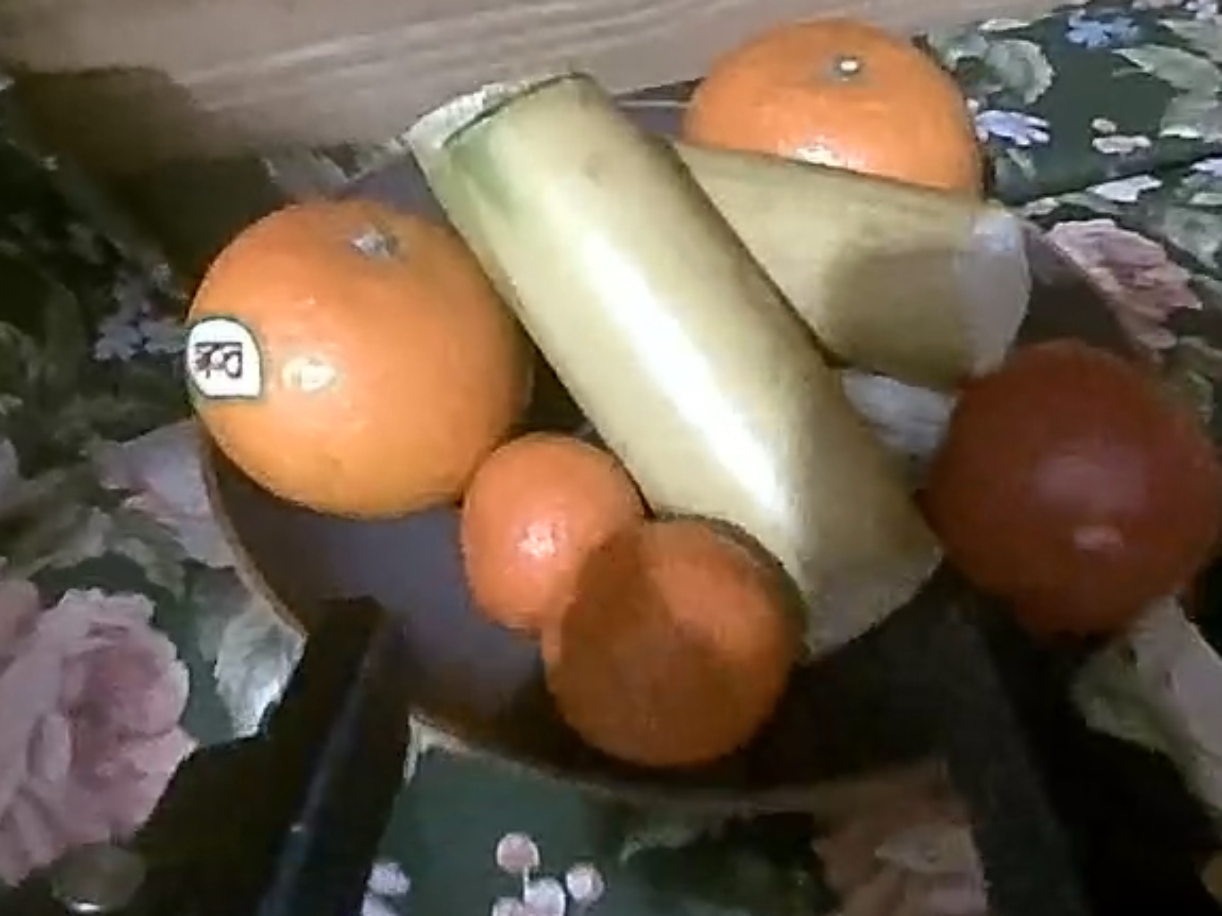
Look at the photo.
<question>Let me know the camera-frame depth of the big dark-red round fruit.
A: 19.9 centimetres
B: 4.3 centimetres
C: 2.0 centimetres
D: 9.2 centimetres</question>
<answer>A</answer>
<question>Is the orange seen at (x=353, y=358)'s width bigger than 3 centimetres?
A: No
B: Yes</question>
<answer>B</answer>
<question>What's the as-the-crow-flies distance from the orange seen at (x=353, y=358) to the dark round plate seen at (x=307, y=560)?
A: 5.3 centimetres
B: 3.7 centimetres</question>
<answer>B</answer>
